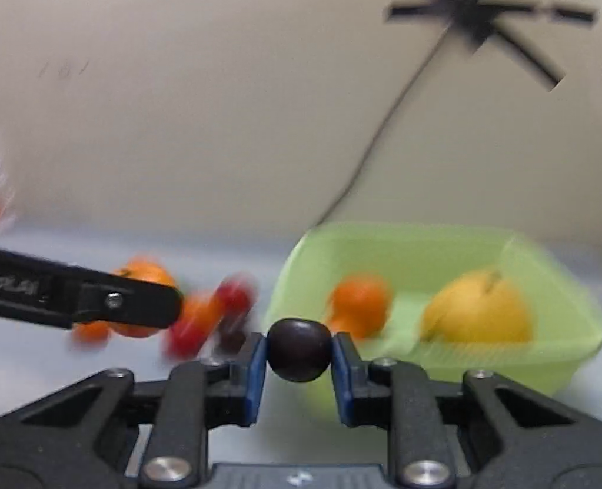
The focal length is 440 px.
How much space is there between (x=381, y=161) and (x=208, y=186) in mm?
201

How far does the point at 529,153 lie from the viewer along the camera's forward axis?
41.9 centimetres

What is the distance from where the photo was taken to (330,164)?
1.542 feet

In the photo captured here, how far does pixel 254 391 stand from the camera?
0.327 ft

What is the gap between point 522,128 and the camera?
0.41 m

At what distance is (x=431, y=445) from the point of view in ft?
0.21

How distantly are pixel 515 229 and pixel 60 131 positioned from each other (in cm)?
59.0

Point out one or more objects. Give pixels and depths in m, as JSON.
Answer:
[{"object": "small orange", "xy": [361, 303], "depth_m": 0.275}, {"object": "small dark round fruit", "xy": [299, 342], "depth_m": 0.135}, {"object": "green basket", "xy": [584, 333], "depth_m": 0.194}, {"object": "yellow fruit", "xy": [478, 309], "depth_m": 0.213}]

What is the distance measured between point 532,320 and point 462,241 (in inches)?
3.73

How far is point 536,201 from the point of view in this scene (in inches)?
17.15

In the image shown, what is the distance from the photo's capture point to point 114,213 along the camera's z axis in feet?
1.80

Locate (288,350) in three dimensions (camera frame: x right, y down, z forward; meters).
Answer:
(-0.004, 0.033, 0.134)

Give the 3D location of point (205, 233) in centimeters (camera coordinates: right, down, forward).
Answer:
(-11.3, -1.3, 51.3)

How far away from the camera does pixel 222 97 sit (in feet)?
1.53

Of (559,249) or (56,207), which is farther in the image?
(56,207)

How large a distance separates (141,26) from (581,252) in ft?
1.89

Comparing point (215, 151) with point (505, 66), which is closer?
point (505, 66)
